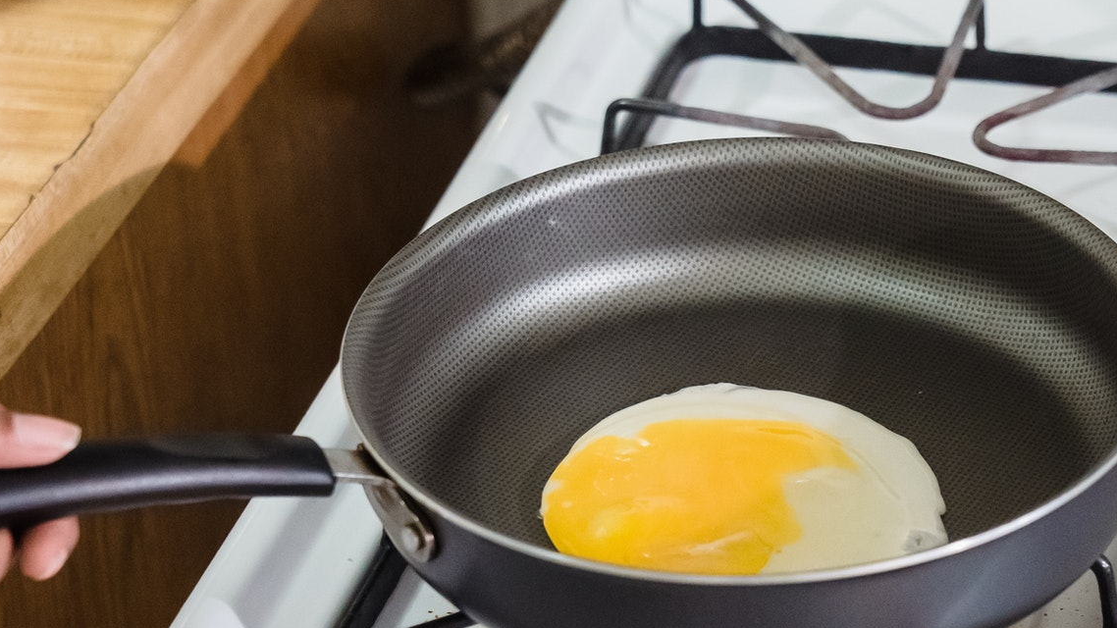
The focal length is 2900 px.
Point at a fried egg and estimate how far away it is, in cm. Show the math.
Location: (742, 485)
Endpoints: (547, 485), (942, 497)
Span in pixels = sqrt((942 - 547)**2 + (497 - 485)**2) = 395 px
Physical span ~ 12.7 cm
Depth = focal length * physical span / span in pixels = 2900 * 12.7 / 395 = 93.2 cm
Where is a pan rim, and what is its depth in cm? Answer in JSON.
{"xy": [829, 574], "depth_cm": 79.8}
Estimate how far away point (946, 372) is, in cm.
99.5
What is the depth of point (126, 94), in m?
1.08
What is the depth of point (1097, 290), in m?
0.95
